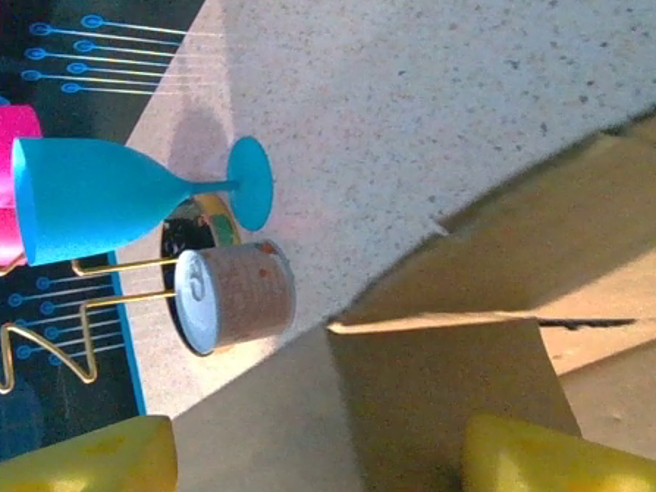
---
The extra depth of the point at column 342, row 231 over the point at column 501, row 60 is 11 cm.
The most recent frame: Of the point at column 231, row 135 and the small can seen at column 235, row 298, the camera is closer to the small can seen at column 235, row 298.
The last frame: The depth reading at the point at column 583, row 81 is 23 cm.
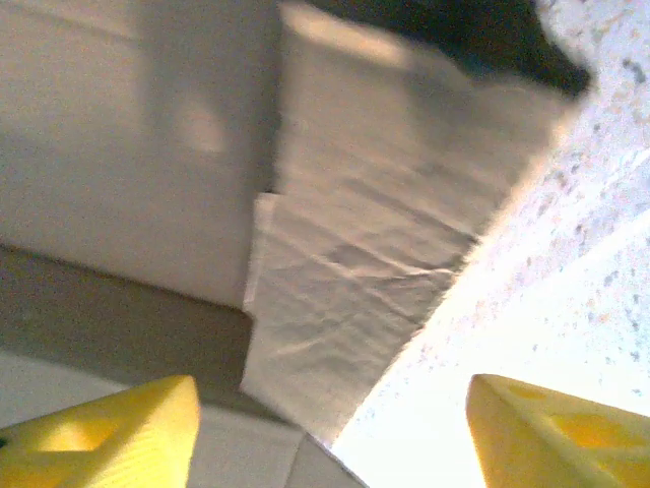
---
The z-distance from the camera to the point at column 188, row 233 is 20 cm.
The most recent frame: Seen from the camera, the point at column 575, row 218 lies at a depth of 13 cm.
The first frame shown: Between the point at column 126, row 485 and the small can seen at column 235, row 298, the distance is 32 cm.
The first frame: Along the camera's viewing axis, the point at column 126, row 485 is 7 cm out.
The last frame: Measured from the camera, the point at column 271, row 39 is 13 cm away.
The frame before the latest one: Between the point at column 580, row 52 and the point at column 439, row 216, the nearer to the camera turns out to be the point at column 580, row 52.
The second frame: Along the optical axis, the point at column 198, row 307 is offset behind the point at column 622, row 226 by 11 cm.
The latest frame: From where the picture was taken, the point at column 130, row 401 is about 8 cm away.
